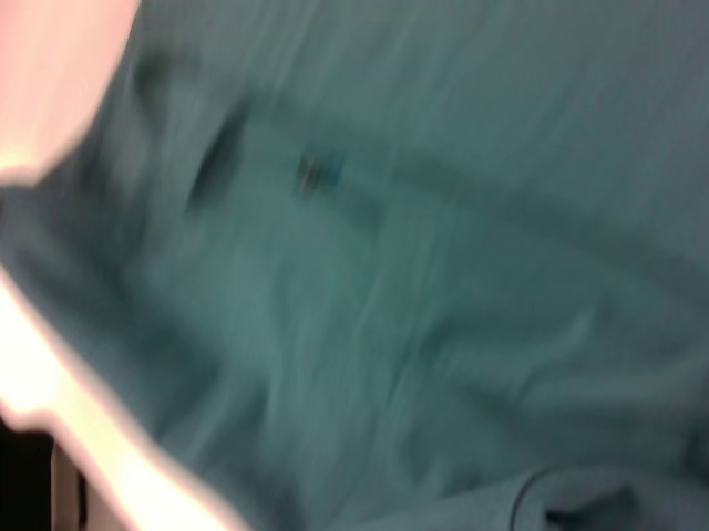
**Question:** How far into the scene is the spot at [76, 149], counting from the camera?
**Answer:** 0.503 m

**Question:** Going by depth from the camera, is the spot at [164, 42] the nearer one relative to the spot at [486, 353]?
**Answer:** no

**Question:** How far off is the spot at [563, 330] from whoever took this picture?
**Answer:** 0.267 m

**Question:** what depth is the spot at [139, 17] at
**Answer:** 0.479 m

